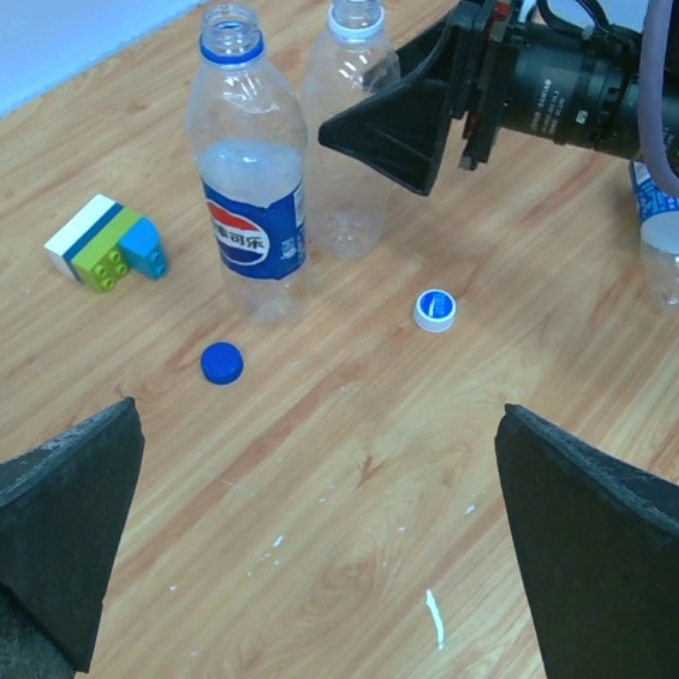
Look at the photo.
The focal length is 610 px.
Reading the photo as a north-up map, which of the bottle at (x=245, y=126) or the blue cap at (x=219, y=357) would you reach first when walking in from its southern edge? -> The blue cap
Suppose a sheet of paper hides the photo's left half. Would most of the blue cap at (x=219, y=357) be hidden? -> Yes
If rows were numbered upward starting from the bottom edge, which of the blue cap at (x=219, y=357) or the bottle at (x=245, y=126) would be in a higher-numbered row? -> The bottle
